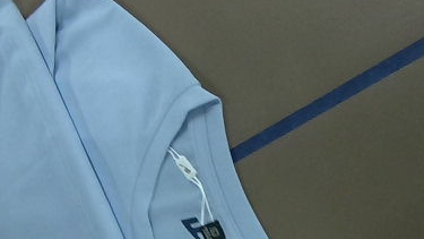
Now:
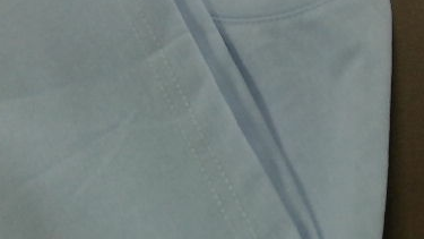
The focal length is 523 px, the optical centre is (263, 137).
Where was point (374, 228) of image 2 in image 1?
out of view
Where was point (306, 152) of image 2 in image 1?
out of view
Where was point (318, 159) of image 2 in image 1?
out of view
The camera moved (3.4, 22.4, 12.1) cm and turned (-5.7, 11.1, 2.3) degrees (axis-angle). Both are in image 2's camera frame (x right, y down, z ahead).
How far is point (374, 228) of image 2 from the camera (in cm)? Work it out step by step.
In image 1: out of view, so can't triangulate
Depth ≈ 17.7 cm
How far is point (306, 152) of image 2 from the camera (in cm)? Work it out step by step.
In image 1: out of view, so can't triangulate
Depth ≈ 19.4 cm
